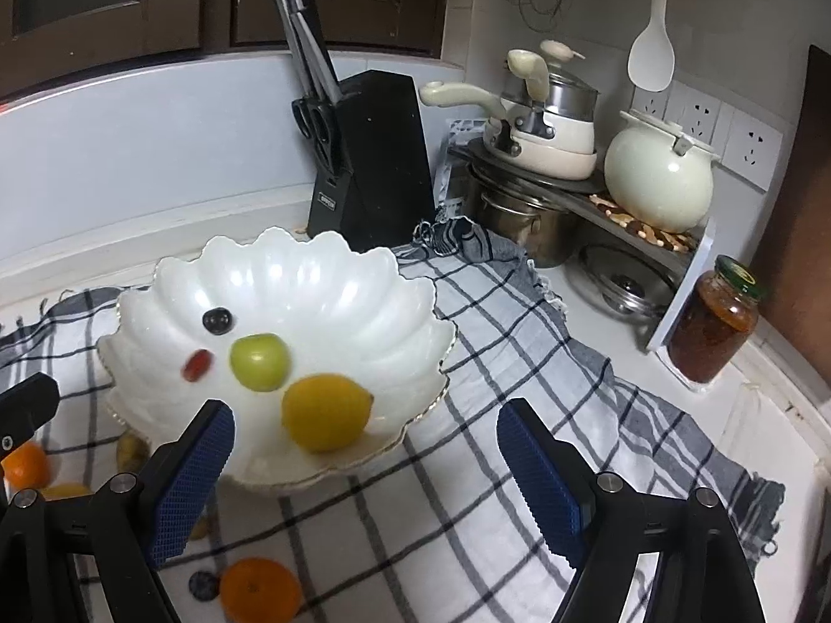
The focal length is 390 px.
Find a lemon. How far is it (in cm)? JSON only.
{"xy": [322, 409], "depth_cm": 25.4}
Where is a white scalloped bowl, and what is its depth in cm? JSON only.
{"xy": [344, 311], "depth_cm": 38.7}
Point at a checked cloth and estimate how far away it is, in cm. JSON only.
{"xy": [423, 564], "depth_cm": 20.8}
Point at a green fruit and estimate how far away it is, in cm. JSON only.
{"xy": [260, 359], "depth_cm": 30.2}
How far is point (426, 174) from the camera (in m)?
0.481
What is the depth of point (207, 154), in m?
0.438
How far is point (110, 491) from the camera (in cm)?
6.3
